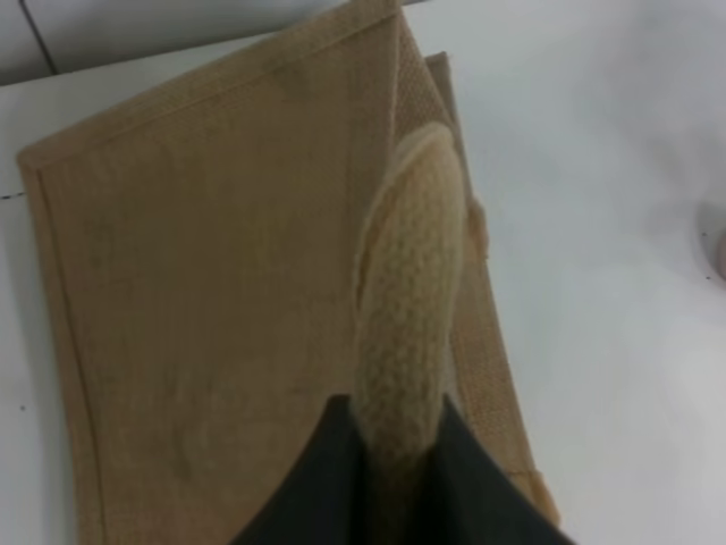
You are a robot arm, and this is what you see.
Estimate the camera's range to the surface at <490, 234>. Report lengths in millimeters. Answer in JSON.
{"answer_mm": 323}
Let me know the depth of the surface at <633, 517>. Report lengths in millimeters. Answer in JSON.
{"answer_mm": 303}
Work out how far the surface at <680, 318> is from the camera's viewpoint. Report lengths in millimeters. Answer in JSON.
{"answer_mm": 319}
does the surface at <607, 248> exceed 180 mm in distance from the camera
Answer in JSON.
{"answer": true}
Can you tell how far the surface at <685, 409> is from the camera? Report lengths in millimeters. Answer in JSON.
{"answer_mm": 311}
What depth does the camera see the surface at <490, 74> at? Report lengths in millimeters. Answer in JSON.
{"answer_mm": 333}
